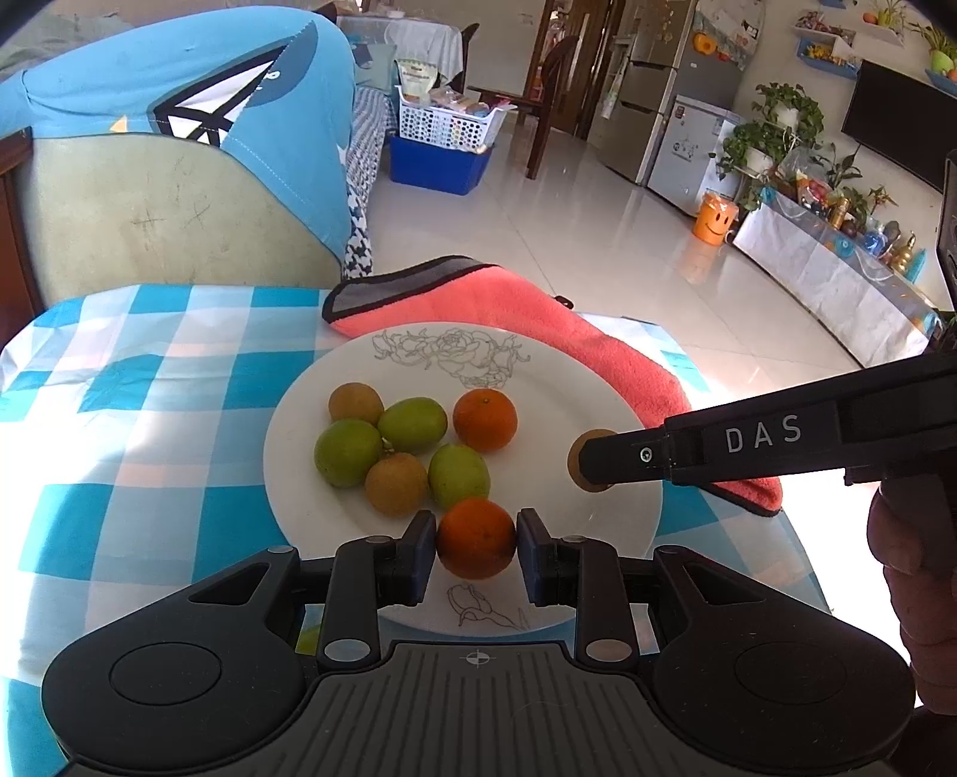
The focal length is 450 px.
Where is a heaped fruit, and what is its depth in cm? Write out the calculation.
Location: (347, 449)
Opposite edges: (325, 479), (367, 423)
Apparent size = √((367 − 325)² + (479 − 423)²) = 70 px
Physical size ≈ 3.2 cm
Depth = focal length × physical size ÷ apparent size = 450 × 3.2 ÷ 70 = 20.6 cm
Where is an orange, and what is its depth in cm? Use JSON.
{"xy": [477, 532], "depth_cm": 14.0}
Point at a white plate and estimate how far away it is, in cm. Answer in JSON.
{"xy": [560, 400], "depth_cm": 26.9}
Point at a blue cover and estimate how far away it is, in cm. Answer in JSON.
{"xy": [261, 85], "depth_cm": 22.2}
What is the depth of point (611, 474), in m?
0.160
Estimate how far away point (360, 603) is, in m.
0.075
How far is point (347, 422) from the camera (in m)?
0.199
